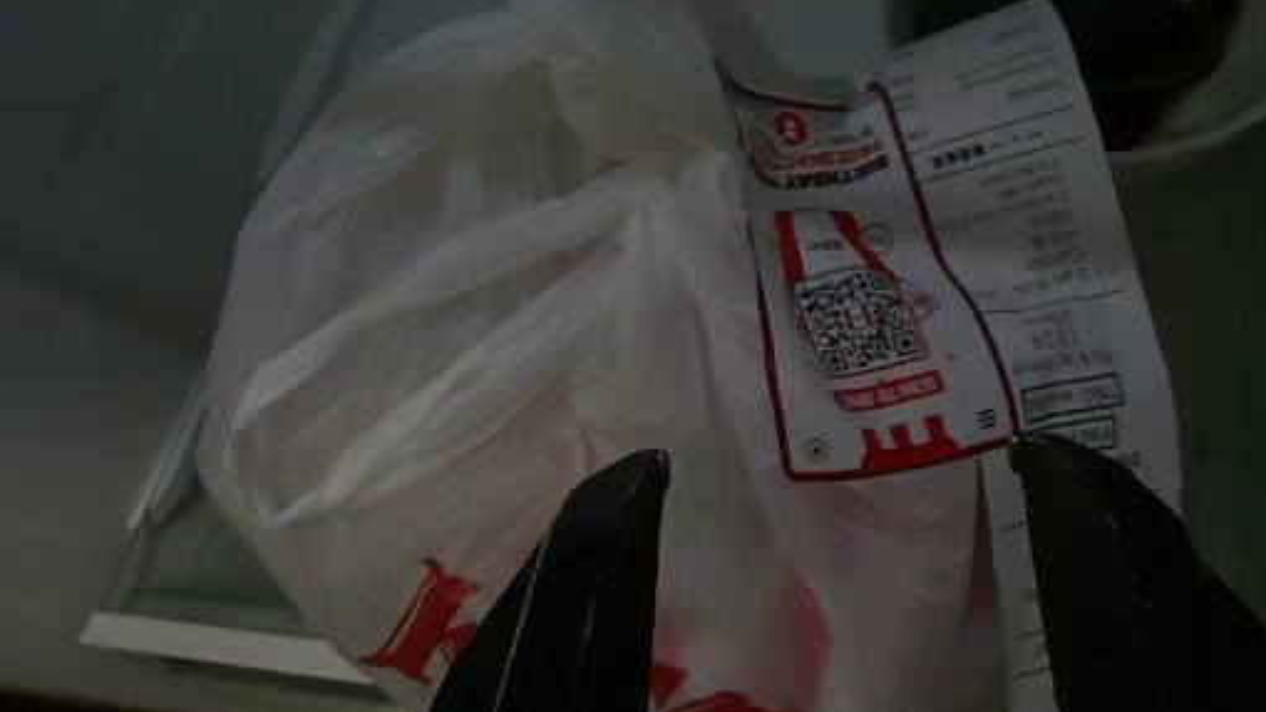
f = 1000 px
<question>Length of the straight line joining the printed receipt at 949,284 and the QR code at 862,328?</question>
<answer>About 27 mm</answer>
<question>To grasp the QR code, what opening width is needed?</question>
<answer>About 25 mm</answer>
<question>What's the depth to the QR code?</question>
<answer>About 232 mm</answer>
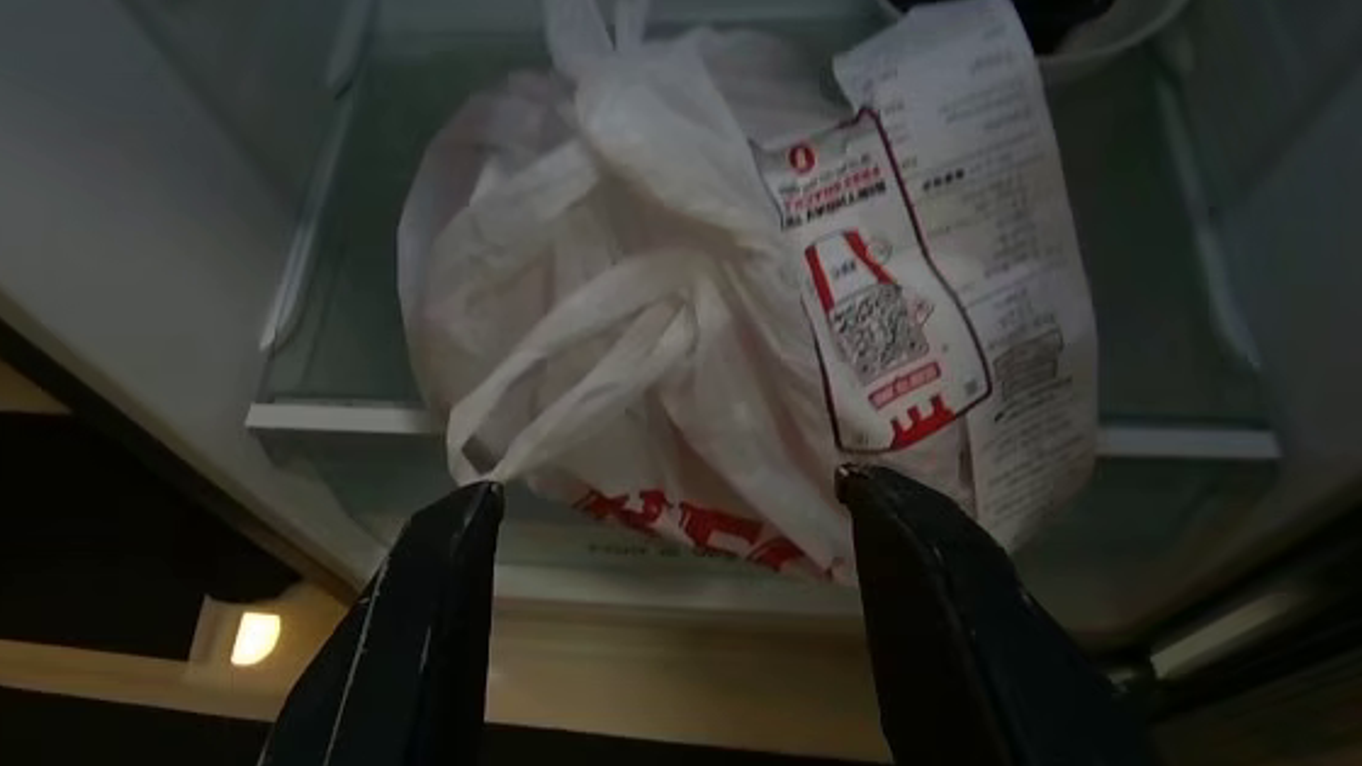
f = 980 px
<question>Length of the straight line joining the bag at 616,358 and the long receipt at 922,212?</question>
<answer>About 106 mm</answer>
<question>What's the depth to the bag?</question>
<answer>About 314 mm</answer>
